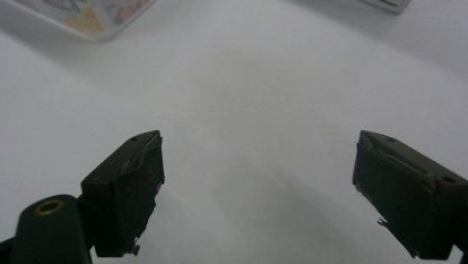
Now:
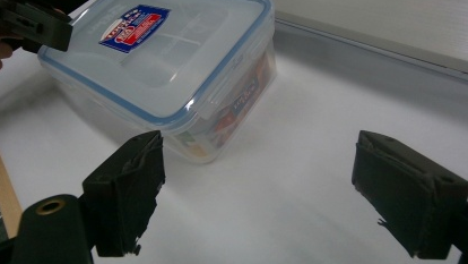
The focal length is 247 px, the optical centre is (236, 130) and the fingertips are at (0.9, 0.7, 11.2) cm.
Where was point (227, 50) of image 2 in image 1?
out of view
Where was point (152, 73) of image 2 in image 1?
out of view
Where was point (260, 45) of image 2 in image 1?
out of view
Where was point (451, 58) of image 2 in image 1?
out of view
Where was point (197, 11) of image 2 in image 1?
out of view
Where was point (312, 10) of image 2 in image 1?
out of view
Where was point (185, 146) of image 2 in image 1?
[76, 11]
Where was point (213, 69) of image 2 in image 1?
out of view
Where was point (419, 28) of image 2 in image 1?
out of view
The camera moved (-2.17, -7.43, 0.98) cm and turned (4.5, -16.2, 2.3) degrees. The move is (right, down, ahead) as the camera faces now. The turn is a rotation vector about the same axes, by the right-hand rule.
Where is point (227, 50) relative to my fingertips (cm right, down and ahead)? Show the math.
In image 1: out of view, so can't triangulate
Depth by eye ≈ 15.8 cm
Right of the camera = (x − centre x) × depth / focal length = (227 − 236) × 15.8 / 247 = -0.6 cm
Down from the camera = (y − centre y) × depth / focal length = (50 − 130) × 15.8 / 247 = -5.1 cm
Offset = (right, down, depth) − fingertips = (-0.6, -5.1, 15.8) − (0.9, 0.7, 11.2) = (-1.5, -5.8, 4.6) cm
If I closed now, would that point be between the fingertips? no
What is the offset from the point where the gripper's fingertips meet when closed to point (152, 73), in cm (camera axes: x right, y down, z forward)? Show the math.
In image 1: out of view, so can't triangulate
Depth by eye ≈ 16.1 cm
Right of the camera = (x − centre x) × depth / focal length = (152 − 236) × 16.1 / 247 = -5.5 cm
Down from the camera = (y − centre y) × depth / focal length = (73 − 130) × 16.1 / 247 = -3.7 cm
Offset = (right, down, depth) − fingertips = (-5.5, -3.7, 16.1) − (0.9, 0.7, 11.2) = (-6.4, -4.4, 4.9) cm
If I closed now, would that point be between the fingertips? no
